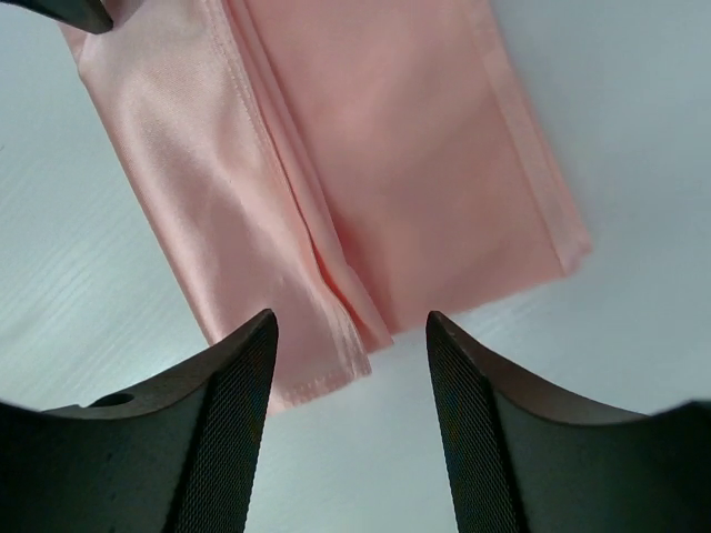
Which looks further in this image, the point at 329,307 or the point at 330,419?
the point at 330,419

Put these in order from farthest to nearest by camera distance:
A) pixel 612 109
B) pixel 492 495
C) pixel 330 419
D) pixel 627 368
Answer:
pixel 330 419 > pixel 627 368 > pixel 612 109 > pixel 492 495

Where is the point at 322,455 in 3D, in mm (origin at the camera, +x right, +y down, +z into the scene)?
(-18, 98, 223)

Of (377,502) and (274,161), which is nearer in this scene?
(274,161)

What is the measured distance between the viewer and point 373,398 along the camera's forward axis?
0.687 ft

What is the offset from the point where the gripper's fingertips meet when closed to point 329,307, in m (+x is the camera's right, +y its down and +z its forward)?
(-0.010, 0.000, 0.044)

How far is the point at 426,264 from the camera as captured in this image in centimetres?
18.8

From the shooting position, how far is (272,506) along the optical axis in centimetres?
23.8

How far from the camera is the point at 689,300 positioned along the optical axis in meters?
0.17

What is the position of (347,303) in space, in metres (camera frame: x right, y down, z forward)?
(-0.004, 0.017, 0.194)

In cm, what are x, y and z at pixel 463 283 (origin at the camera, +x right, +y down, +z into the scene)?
(4.6, 0.8, 18.8)

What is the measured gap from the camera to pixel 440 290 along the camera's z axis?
19.0 centimetres

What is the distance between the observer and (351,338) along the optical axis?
0.19m

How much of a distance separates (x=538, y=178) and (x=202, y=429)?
0.15m

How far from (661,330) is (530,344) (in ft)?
0.17

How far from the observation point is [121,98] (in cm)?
18.9

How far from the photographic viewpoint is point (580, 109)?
16.2 centimetres

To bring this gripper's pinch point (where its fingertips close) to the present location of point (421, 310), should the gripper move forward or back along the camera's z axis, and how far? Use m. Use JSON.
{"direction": "forward", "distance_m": 0.045}

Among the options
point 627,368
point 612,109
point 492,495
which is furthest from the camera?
point 627,368

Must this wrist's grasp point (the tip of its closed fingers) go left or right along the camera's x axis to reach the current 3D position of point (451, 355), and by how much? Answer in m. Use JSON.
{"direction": "right", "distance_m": 0.026}

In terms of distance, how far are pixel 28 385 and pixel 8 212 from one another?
10.0cm

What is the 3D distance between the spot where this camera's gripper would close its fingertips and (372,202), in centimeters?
5.8

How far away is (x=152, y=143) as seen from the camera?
0.19 meters

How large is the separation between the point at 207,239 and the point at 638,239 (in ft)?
0.60

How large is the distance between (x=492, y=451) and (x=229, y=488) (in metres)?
0.06

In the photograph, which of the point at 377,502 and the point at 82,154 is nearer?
the point at 82,154

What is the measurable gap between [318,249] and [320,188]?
0.03 meters
